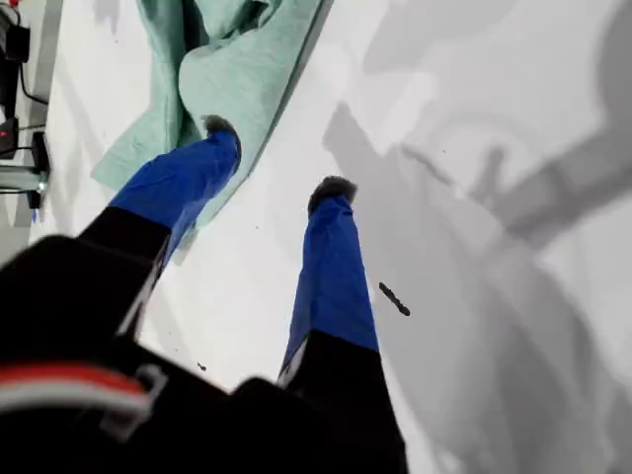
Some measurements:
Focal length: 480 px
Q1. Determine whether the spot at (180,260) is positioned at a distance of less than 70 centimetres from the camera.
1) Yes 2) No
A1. 1) Yes

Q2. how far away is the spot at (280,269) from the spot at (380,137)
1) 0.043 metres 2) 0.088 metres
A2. 2) 0.088 metres

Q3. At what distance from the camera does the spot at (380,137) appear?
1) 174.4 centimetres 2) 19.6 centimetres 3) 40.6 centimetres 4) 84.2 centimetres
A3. 2) 19.6 centimetres

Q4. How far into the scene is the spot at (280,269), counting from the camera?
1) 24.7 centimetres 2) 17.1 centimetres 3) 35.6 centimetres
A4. 1) 24.7 centimetres

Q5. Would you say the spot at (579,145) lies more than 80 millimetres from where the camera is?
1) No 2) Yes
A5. 2) Yes

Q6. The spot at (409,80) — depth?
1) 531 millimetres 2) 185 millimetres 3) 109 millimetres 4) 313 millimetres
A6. 2) 185 millimetres

